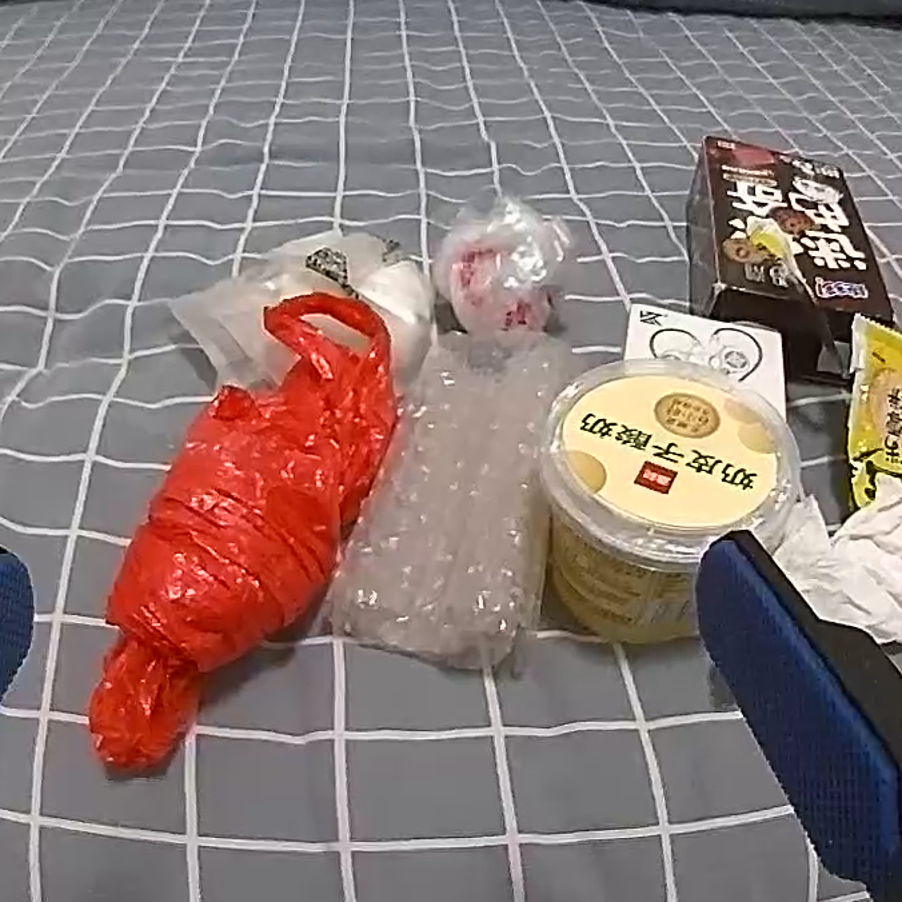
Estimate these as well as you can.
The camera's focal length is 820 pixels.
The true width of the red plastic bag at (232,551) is 0.06 meters.
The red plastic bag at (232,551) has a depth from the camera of 0.24 meters.
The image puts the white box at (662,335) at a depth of 0.33 meters.
